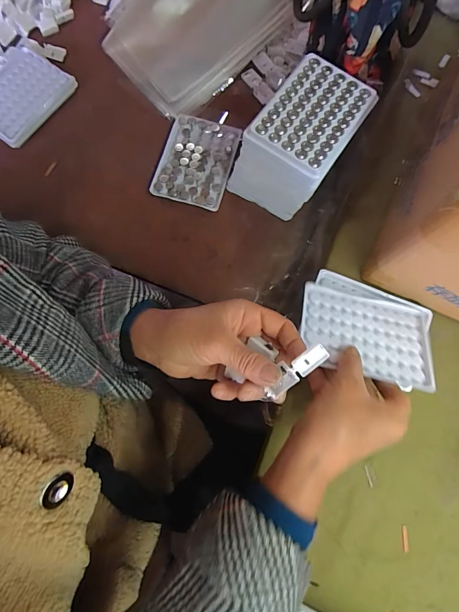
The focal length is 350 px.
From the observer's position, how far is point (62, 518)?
0.227 meters

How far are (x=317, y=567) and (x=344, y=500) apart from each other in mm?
64

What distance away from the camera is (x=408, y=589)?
1.117 feet

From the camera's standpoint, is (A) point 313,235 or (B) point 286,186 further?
(A) point 313,235

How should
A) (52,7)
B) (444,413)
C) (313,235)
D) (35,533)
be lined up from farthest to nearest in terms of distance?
(52,7) > (313,235) > (444,413) > (35,533)

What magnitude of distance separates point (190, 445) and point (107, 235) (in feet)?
1.031

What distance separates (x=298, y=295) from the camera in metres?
0.437

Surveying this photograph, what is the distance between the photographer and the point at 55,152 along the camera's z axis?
0.458 metres

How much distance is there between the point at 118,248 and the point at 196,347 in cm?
23.1

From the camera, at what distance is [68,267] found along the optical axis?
357 mm

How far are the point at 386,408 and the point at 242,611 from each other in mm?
176

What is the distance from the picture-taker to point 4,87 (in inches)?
18.46

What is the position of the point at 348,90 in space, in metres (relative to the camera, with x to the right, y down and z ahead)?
(0.125, -0.228, 0.371)

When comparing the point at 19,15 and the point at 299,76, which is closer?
the point at 299,76

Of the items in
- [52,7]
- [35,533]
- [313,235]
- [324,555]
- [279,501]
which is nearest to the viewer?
[35,533]

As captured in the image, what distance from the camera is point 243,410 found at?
23.54 inches

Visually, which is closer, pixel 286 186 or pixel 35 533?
pixel 35 533

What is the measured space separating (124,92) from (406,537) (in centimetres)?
62.4

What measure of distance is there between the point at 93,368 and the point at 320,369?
206mm

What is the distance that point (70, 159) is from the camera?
1.488 feet

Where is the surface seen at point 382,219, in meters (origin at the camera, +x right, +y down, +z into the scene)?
(0.171, -0.097, 0.397)

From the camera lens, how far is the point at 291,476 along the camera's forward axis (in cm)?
25.7

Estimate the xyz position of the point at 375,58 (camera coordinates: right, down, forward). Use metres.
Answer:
(0.178, -0.302, 0.430)
